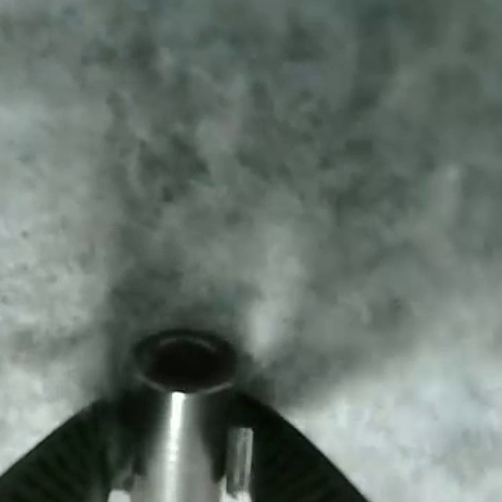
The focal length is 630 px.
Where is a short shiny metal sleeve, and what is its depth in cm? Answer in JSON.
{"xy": [175, 406], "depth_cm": 10.6}
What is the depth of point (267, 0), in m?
0.09
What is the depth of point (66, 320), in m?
0.12
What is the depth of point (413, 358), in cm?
11.3
